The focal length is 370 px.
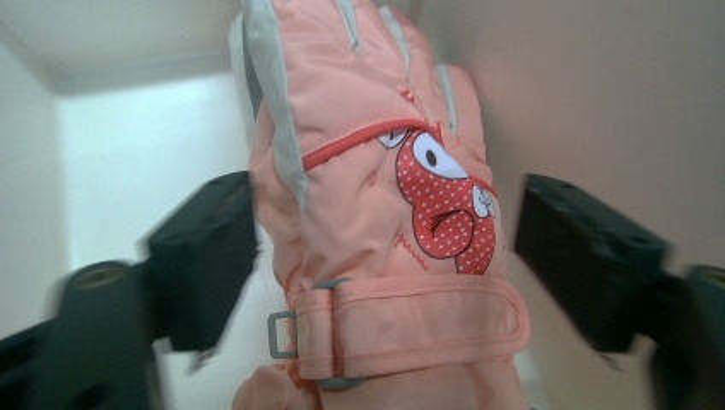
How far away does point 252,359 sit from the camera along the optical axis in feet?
0.549

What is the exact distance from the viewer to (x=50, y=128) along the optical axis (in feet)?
0.595

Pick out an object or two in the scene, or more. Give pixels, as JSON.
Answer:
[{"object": "pink glove", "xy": [375, 212]}]

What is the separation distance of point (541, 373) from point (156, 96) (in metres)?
0.248

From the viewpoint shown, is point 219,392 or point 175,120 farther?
point 175,120

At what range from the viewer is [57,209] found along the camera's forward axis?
171mm

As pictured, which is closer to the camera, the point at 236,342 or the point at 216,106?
the point at 236,342

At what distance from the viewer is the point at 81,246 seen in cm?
16.8

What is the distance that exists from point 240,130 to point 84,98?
8.0cm

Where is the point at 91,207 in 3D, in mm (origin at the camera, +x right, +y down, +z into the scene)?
(-128, 1, 174)

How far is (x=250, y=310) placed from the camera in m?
0.174

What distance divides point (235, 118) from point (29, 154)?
9.4cm

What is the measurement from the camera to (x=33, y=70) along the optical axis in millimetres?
185

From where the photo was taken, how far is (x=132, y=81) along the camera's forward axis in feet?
0.646

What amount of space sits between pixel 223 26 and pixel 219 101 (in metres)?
0.044

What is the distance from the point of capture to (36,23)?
18.3 centimetres

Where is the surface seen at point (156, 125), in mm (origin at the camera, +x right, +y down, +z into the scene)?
(-107, -41, 191)

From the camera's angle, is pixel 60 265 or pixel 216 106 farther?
pixel 216 106
